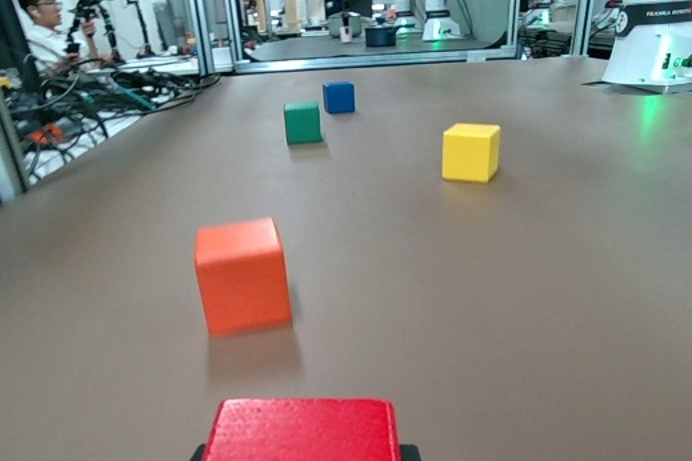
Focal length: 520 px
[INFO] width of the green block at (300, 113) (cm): 4.8
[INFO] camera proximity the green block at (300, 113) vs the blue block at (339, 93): green block
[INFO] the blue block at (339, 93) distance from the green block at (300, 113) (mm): 240
